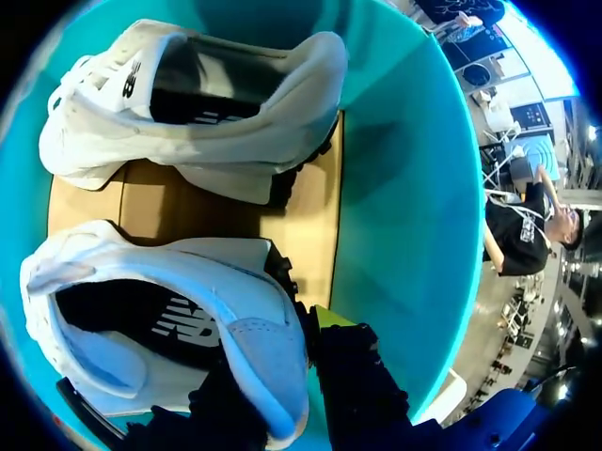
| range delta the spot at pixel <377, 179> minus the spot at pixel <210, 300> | 0.069 meters |
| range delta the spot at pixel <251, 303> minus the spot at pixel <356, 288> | -0.080 meters |
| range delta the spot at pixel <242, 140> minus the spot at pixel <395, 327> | -0.026 meters |
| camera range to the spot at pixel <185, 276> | 0.073 meters |
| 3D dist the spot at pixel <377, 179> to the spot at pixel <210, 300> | 0.133 meters |
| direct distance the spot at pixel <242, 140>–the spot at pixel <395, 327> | 0.134 meters |
